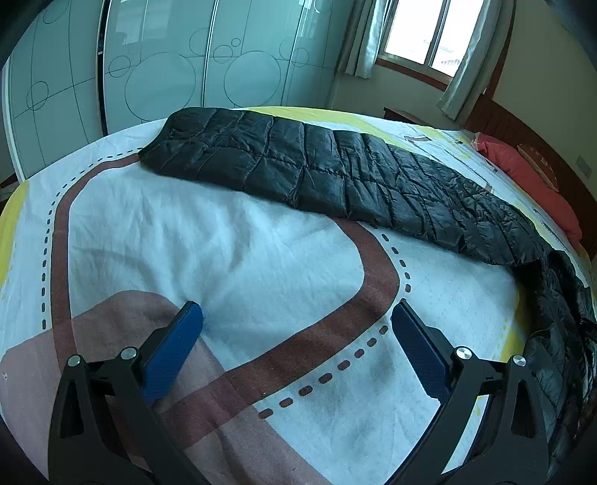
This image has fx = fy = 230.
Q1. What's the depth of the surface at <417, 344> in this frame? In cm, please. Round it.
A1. 8 centimeters from the camera.

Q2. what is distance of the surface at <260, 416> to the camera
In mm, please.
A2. 76 millimeters.

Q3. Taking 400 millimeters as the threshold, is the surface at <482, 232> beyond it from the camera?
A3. No

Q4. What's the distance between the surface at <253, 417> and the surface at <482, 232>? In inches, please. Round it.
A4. It's about 10 inches.

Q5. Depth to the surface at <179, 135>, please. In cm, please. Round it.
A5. Its depth is about 20 centimeters.

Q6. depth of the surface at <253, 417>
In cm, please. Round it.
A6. The depth is 8 centimeters.

